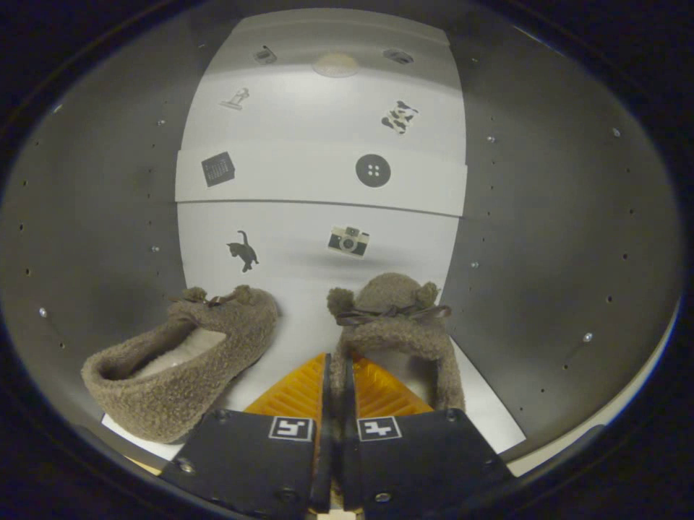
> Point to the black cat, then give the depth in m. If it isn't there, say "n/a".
column 243, row 252, 0.233 m
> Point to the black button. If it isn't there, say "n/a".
column 372, row 171
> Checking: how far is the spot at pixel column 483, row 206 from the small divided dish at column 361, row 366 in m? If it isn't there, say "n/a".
n/a
